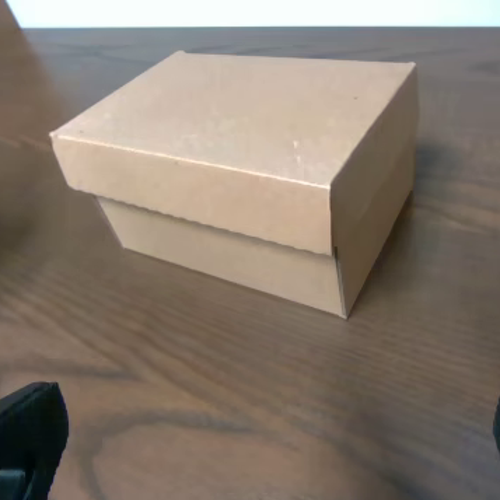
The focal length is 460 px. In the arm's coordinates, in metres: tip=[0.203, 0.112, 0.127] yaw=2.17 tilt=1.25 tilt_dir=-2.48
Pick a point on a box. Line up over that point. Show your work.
Box: at (220, 165)
Going straight down, the gripper lands: below the picture
Gap right in the picture ≈ -0.035 m
Gap up in the picture ≈ 0.150 m
Picture right, in the arm's axes = (cos(yaw), sin(yaw)) = (cos(2.17), sin(2.17)) = (-0.564, 0.826)
Picture up, in the arm's axes = (-sin(yaw), cos(yaw)) = (-0.826, -0.564)
Move = gap right × picture right + gap up × picture up = -0.035 × (-0.564, 0.826) + 0.150 × (-0.826, -0.564) = (-0.104, -0.114) m
Target = tip + move = (0.203, 0.112) + (-0.104, -0.114) = (0.099, -0.002) m
Distance to move = √((-0.104)² + (-0.114)²) = 0.154 m
Lined up before the move (within 0.02 m)? 0.154 ≥ 0.02, so no
